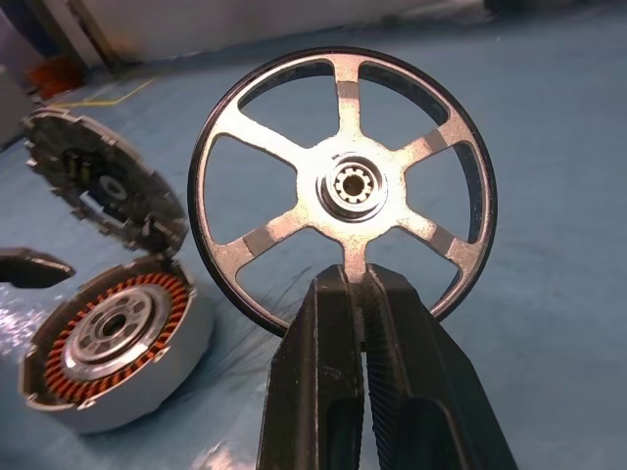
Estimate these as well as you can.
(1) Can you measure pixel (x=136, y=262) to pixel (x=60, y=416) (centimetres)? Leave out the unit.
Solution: 8.9
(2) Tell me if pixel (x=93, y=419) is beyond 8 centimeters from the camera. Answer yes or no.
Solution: Yes
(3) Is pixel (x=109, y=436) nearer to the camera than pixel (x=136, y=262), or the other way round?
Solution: pixel (x=109, y=436)
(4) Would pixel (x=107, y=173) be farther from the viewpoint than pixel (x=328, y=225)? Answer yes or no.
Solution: Yes
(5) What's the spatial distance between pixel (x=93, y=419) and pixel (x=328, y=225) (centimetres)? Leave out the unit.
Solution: 16.4
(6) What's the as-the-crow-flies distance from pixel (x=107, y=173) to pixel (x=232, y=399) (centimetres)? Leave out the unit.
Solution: 12.6
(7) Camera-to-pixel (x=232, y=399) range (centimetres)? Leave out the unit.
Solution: 19.3
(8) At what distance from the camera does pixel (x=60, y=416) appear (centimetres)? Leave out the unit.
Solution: 18.4
